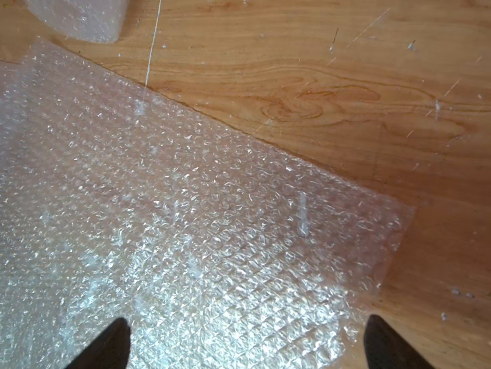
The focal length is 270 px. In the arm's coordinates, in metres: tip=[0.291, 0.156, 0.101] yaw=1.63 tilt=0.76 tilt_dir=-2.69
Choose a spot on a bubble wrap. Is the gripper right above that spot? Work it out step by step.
Bubble wrap: pixel (115, 207)
Going straight down, the gripper lands at: (295, 292)
Error right in the image ≈ -0.158 m
Error up in the image ≈ 0.058 m
Image right, in the arm's axes = (cos(yaw), sin(yaw)) = (cos(1.63), sin(1.63)) = (-0.059, 0.998)
Image up, in the arm's axes = (-sin(yaw), cos(yaw)) = (-0.998, -0.059)
Move = error right × image right + error up × image up = -0.158 × (-0.059, 0.998) + 0.058 × (-0.998, -0.059) = (-0.049, -0.161) m
New position = tip + move = (0.291, 0.156) + (-0.049, -0.161) = (0.242, -0.005) m
Length of the move = √((-0.049)² + (-0.161)²) = 0.168 m
Lined up (within 0.02 m)? 0.168 ≥ 0.02, so no
